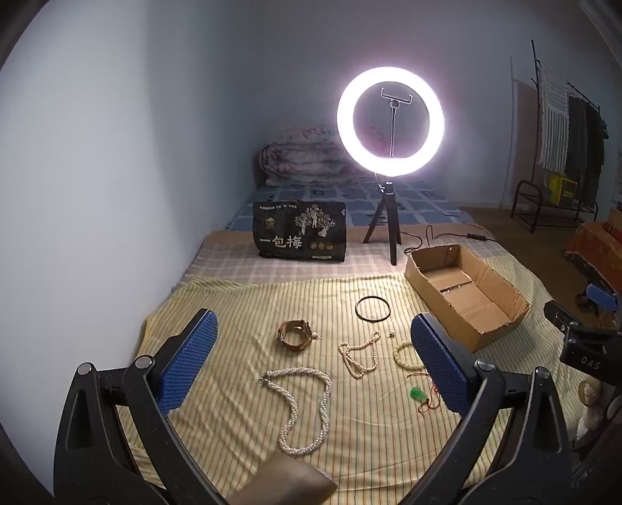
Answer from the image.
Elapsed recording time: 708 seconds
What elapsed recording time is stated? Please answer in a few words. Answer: 708 seconds
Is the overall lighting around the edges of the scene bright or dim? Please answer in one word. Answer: Dim
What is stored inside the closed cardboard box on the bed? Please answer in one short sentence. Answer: The cardboard box is open rather than closed.
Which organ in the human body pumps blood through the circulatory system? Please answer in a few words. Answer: The heart
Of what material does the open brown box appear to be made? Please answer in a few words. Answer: Corrugated cardboard
How wide is the black printed bag located at (299, 232) from the gripper's point of view (cm)? Answer: Approx. 14.7 cm.
